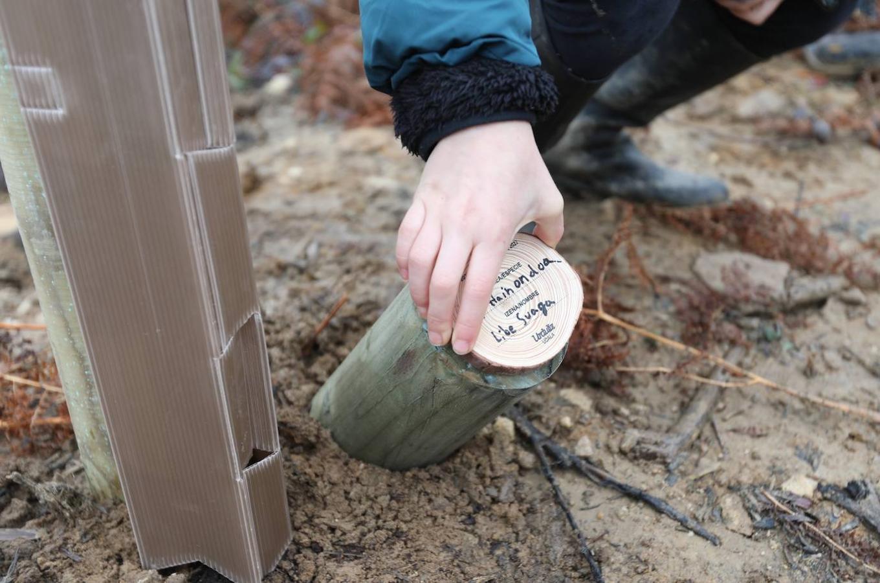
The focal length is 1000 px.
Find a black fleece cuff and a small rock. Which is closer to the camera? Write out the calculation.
Black fleece cuff: at (468, 100), depth ≈ 56.4 cm
Small rock: at (743, 276), depth ≈ 95.2 cm
Comparison: 56.4 < 95.2
Answer: black fleece cuff
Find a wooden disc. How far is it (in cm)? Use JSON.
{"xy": [530, 308], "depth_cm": 61.7}
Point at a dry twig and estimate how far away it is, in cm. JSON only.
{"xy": [604, 475], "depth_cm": 72.5}
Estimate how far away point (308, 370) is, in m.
0.80
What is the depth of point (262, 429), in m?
0.60
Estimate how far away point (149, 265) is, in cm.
52.0
